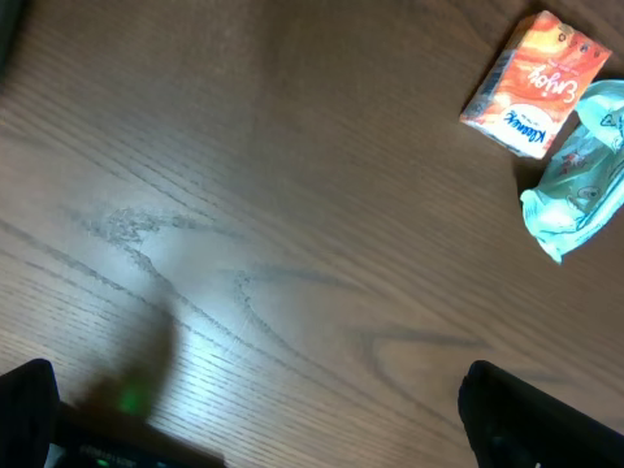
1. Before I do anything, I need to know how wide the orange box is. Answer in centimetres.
5.3
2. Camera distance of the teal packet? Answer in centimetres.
26.2
